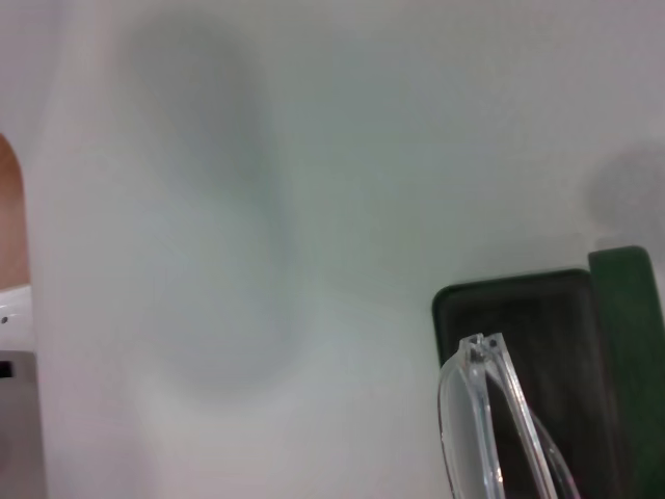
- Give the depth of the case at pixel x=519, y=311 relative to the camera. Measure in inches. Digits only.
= 10.3
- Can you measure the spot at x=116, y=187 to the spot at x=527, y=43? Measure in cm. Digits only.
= 19.6
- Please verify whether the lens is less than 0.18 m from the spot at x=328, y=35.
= no
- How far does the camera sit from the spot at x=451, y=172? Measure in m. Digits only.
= 0.276
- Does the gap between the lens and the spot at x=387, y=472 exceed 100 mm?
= yes
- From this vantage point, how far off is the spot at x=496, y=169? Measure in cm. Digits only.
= 27.4
